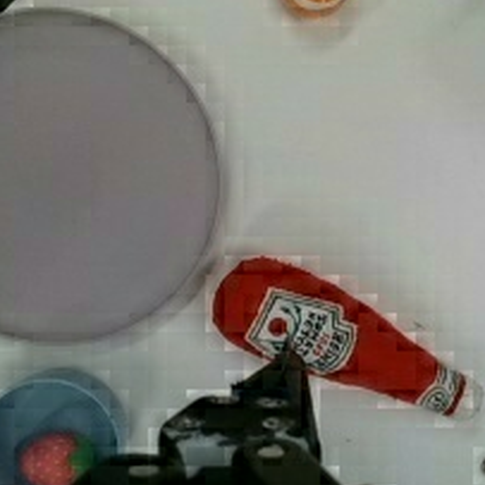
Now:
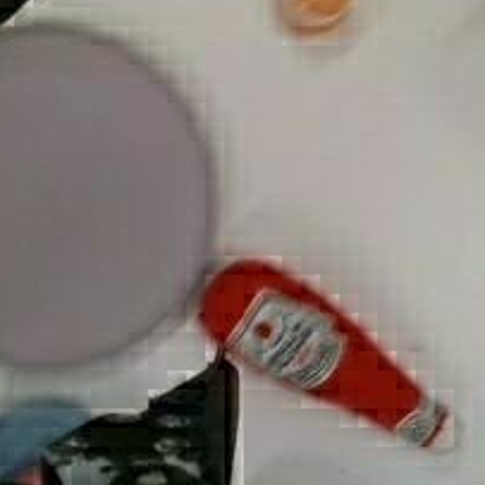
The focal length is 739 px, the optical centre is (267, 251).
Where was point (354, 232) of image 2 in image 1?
[355, 212]
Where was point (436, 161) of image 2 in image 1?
[436, 141]
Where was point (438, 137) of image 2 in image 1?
[438, 118]
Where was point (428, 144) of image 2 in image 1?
[428, 125]
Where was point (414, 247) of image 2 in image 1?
[414, 226]
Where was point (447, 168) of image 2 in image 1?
[447, 148]
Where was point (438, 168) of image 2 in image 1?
[438, 149]
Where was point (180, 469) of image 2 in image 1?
on the gripper
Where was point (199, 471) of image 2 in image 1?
on the gripper
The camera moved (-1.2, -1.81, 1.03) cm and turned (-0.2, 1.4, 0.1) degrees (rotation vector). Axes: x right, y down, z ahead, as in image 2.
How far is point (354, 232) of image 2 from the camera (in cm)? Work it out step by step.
In image 1: (355, 212)
Lens distortion: small
Corrected for the turn = (355, 212) rotated by (0.2, -1.4, -0.1) degrees = (337, 209)
Parallax in y = 209 - 232 = -23 px
Pixels from centre = 209 - 251 = -42 px
Depth = (focal length * move down - pixels from centre * move ahead) / parallax = (739 * (-1.81) - (-42) * 1.03) / (-23) = (-1337.59 - (-43.26)) / (-23) = -1294.33 / (-23) = 56.3 cm
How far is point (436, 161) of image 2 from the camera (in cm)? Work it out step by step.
In image 1: (436, 141)
Lens distortion: small
Corrected for the turn = (436, 141) rotated by (0.2, -1.4, -0.1) degrees = (417, 139)
Parallax in y = 139 - 161 = -22 px
Pixels from centre = 139 - 251 = -112 px
Depth = (focal length * move down - pixels from centre * move ahead) / parallax = (739 * (-1.81) - (-112) * 1.03) / (-22) = (-1337.59 - (-115.36)) / (-22) = -1222.23 / (-22) = 55.6 cm
